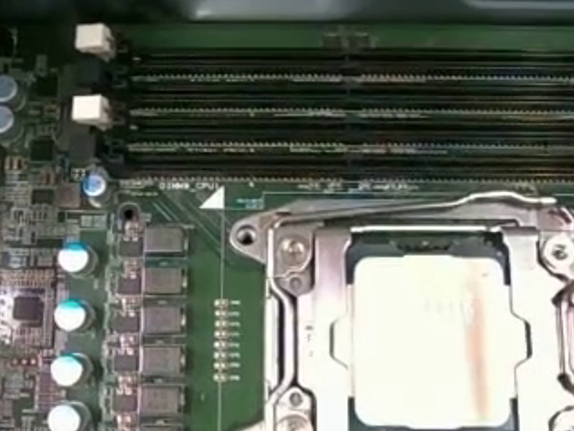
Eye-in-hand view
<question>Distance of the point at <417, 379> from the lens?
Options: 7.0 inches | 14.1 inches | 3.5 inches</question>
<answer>7.0 inches</answer>
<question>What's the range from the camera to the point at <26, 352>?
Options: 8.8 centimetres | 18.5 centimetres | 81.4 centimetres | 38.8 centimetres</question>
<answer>18.5 centimetres</answer>
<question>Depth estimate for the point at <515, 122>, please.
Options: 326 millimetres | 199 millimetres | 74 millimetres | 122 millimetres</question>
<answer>199 millimetres</answer>
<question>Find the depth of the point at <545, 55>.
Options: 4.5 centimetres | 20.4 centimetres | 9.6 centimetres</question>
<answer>20.4 centimetres</answer>
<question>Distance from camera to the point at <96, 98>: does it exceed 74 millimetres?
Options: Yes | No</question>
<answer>Yes</answer>
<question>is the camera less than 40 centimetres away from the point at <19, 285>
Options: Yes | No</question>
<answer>Yes</answer>
